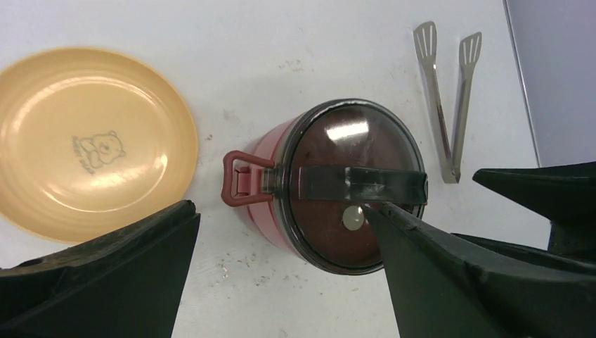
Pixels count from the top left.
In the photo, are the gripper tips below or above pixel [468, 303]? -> Above
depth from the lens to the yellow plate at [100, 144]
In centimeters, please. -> 32.6
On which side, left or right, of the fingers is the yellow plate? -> left
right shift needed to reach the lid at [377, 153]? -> Yes
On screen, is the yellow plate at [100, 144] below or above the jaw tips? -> Above
